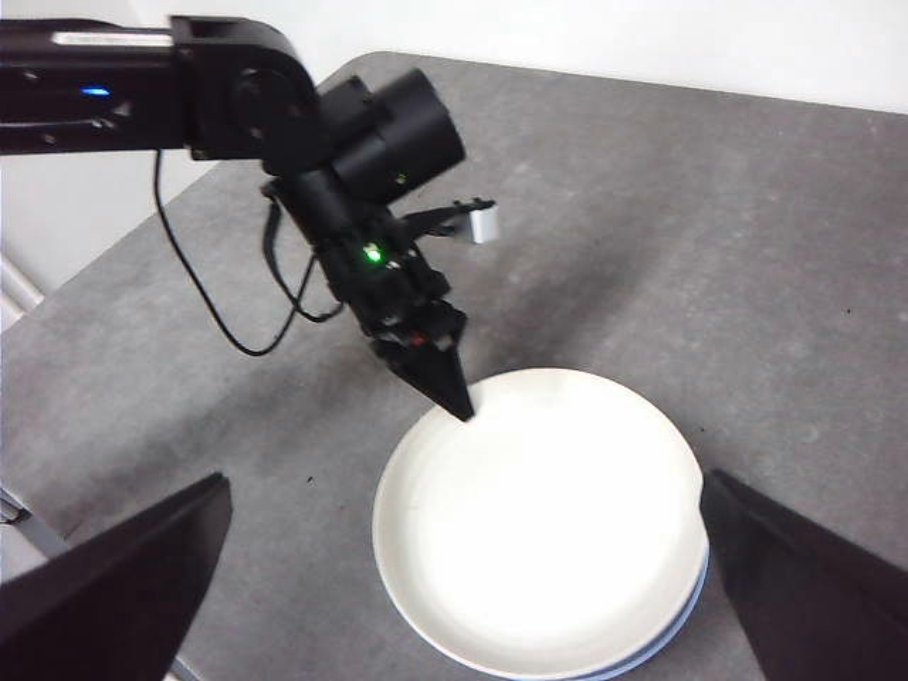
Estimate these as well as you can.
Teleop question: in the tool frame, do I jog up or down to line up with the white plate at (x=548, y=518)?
Down
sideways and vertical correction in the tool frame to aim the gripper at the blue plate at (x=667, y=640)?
Right: 11.2 centimetres, down: 21.5 centimetres
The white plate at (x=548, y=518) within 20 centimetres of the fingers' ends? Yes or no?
No
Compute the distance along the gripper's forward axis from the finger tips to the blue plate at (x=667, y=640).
16.9 centimetres
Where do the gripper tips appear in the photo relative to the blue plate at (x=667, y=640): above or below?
Above
